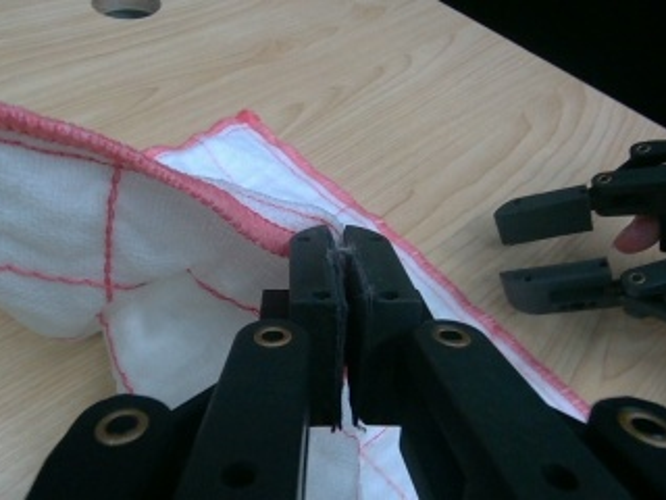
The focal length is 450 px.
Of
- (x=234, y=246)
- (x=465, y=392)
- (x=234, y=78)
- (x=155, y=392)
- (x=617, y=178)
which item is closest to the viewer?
(x=465, y=392)

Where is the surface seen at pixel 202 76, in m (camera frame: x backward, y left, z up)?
(-0.291, 0.086, 0.115)

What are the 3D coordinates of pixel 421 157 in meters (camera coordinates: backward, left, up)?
(-0.284, -0.054, 0.057)

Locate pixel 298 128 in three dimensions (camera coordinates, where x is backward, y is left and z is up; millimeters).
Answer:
(-278, 22, 75)

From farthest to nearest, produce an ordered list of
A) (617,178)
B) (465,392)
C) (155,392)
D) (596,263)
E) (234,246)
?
(617,178) > (596,263) > (155,392) > (234,246) > (465,392)

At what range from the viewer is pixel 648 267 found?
179 millimetres

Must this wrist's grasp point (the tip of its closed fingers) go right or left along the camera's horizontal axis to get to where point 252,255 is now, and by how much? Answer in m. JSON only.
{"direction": "left", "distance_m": 0.023}

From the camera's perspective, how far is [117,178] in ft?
0.369

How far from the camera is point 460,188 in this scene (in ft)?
0.901

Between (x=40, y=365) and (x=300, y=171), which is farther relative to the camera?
(x=300, y=171)

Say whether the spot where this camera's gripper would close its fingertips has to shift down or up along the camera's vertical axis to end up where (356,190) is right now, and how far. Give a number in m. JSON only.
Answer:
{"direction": "up", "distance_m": 0.041}

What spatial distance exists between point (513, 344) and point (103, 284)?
0.178m

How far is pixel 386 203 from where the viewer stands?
0.254 meters

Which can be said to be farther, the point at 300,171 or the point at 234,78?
the point at 234,78

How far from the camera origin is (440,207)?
26.1cm

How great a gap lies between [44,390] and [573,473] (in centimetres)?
17.4

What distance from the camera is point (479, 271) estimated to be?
0.782 feet

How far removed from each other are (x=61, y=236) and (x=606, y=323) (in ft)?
0.805

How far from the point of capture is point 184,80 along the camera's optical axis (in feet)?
0.932

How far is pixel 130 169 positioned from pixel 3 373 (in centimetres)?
10.9

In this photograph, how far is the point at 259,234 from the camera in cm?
11.7

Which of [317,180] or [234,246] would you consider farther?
[317,180]

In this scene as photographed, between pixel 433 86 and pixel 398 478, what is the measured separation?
0.268m

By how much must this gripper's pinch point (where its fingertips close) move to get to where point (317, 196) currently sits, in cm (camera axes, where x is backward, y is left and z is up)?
(-12.7, 0.8, 3.6)

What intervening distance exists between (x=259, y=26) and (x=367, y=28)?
3.52 inches

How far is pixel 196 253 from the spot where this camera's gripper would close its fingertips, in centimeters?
5.4

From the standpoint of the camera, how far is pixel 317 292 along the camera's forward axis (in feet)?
0.270
